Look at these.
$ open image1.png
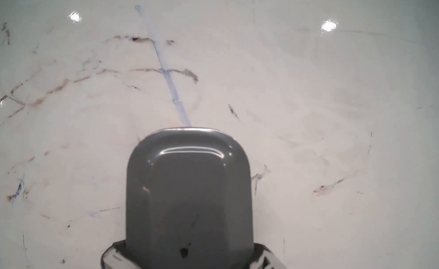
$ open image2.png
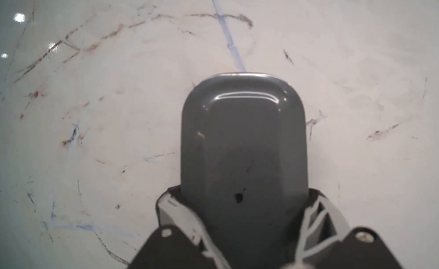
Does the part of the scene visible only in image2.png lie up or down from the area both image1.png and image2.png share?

Down.

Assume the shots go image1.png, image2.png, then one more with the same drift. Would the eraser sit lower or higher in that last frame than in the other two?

Higher.

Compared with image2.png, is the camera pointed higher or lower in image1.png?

Higher.

